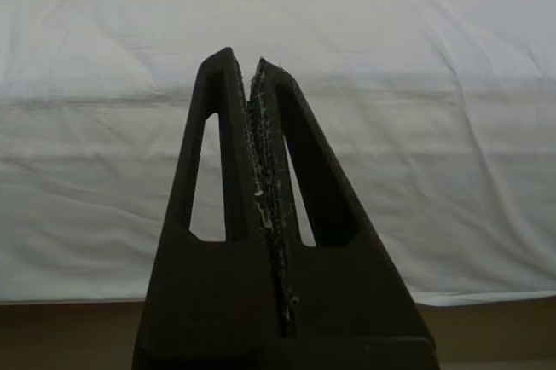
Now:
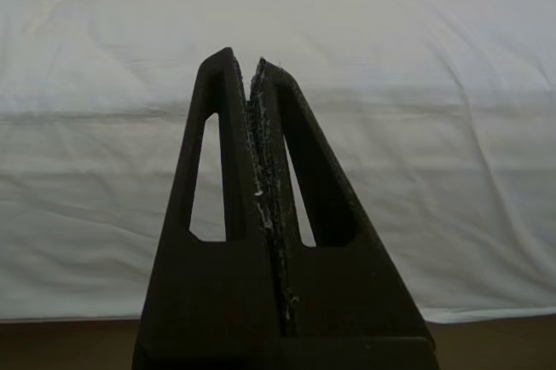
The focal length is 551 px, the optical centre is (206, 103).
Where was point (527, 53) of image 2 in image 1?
[519, 41]
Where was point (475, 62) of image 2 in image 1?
[469, 50]
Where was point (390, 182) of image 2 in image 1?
[387, 166]
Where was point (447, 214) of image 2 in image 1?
[441, 198]
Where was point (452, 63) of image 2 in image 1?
[446, 51]
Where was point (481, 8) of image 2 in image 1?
out of view
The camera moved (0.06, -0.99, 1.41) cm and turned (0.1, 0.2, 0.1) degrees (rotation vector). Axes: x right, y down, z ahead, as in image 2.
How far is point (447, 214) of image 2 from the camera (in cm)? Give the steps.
In image 1: (441, 198)
Lens distortion: small
Without the rotation = (441, 198) rotated by (-0.1, -0.2, -0.1) degrees = (439, 198)
Parallax in y = 198 − 214 = -16 px
Pixels from centre = 198 − 103 = 95 px
Depth = (focal length × move down − pixels from centre × move ahead) / parallax = (551 × (-0.99) − 95 × 1.41) / (-16) = (-545.49 − 133.95) / (-16) = -679.44 / (-16) = 42.5 cm
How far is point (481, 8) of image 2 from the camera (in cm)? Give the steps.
In image 1: out of view, so can't triangulate
Depth ≈ 42.5 cm
